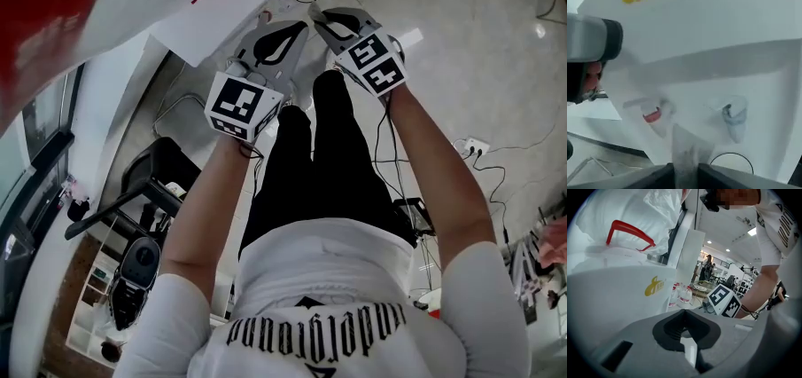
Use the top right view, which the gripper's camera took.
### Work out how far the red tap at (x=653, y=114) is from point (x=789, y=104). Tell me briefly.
The red tap at (x=653, y=114) and point (x=789, y=104) are 6.3 inches apart.

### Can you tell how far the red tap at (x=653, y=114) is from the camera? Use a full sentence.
The image puts the red tap at (x=653, y=114) at a depth of 6.4 inches.

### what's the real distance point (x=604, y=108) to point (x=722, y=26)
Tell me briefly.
The estimated distance from point (x=722, y=26) to point (x=604, y=108) is 46.4 inches.

